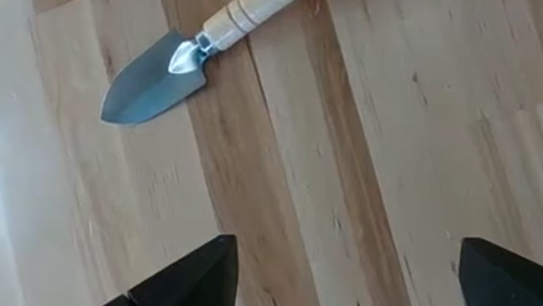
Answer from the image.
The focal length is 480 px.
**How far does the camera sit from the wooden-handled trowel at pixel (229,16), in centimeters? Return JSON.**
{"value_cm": 24.4}

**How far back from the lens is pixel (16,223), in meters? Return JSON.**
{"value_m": 0.297}

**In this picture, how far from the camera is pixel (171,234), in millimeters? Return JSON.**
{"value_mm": 264}

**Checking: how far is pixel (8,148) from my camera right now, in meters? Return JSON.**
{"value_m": 0.303}

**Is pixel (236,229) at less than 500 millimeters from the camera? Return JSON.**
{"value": true}

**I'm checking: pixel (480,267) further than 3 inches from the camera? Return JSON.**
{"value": true}

